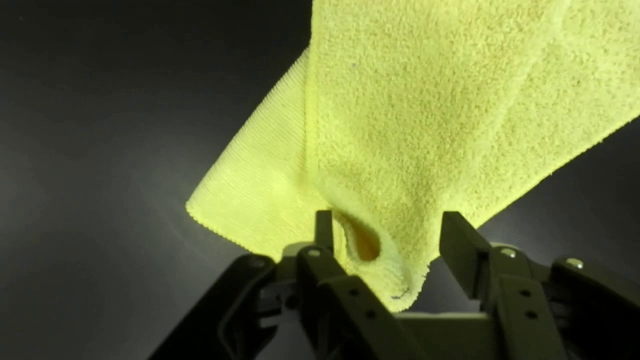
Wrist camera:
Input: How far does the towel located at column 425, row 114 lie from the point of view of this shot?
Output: around 0.179 meters
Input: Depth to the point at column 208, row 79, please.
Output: around 0.193 meters
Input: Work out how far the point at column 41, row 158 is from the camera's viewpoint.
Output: around 0.220 meters
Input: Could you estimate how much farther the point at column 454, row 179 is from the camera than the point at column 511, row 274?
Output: around 0.068 meters
